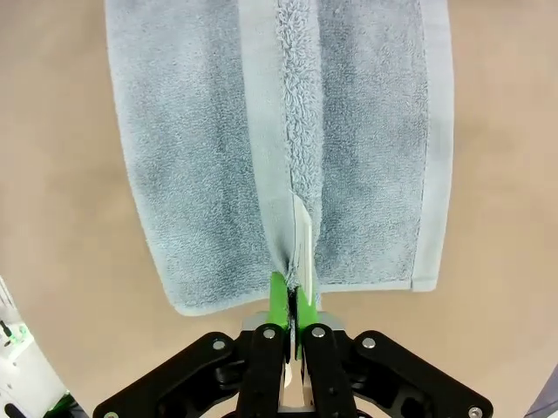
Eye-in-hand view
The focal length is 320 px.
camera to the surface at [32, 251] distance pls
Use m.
approximately 0.210 meters
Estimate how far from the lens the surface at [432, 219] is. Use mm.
approximately 179 millimeters
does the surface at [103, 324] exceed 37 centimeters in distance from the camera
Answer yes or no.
no
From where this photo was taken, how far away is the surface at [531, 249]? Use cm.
approximately 18.2 centimeters
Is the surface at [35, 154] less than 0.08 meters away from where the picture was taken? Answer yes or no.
no
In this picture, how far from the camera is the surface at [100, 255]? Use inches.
approximately 8.0 inches
